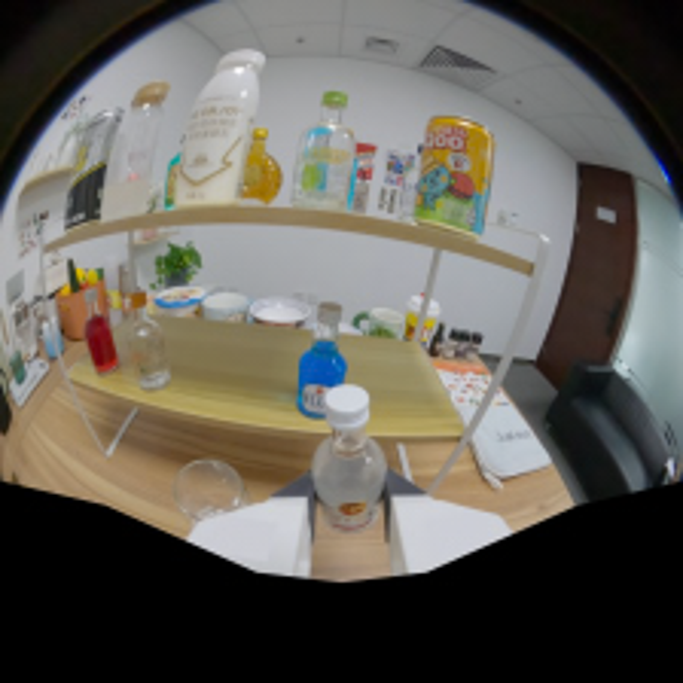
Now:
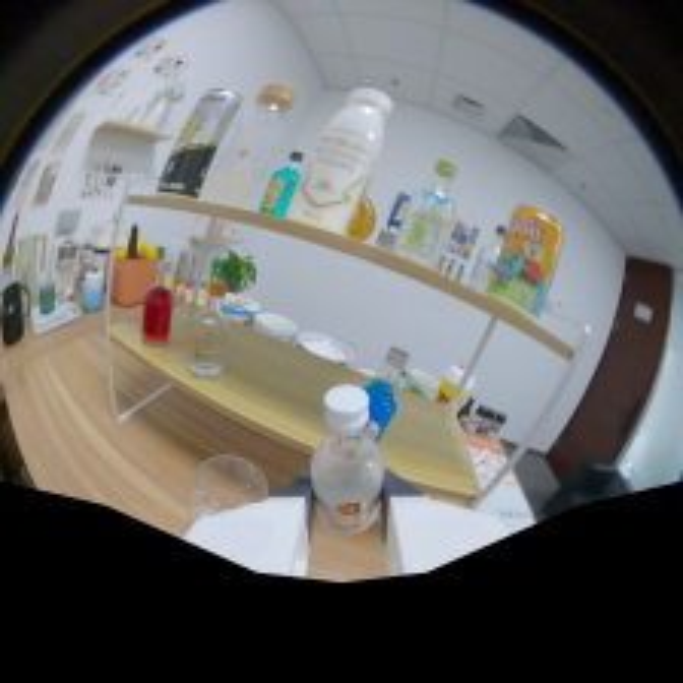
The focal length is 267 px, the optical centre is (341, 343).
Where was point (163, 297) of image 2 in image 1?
[99, 324]
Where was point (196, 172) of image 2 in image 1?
[94, 195]
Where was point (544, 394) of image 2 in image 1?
[517, 303]
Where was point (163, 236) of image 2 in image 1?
[98, 257]
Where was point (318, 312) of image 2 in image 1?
[272, 275]
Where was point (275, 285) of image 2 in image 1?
[223, 261]
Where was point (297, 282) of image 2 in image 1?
[243, 252]
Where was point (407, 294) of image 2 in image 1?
[355, 234]
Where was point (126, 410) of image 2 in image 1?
[111, 441]
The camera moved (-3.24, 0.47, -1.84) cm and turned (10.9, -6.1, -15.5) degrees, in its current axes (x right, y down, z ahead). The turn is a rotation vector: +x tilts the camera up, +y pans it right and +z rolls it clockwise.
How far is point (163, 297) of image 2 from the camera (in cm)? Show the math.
In image 1: (99, 324)
Lens distortion: too large to triangulate
Depth ≈ 24.3 cm
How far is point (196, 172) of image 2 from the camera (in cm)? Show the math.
In image 1: (94, 195)
Lens distortion: too large to triangulate
Depth ≈ 20.2 cm
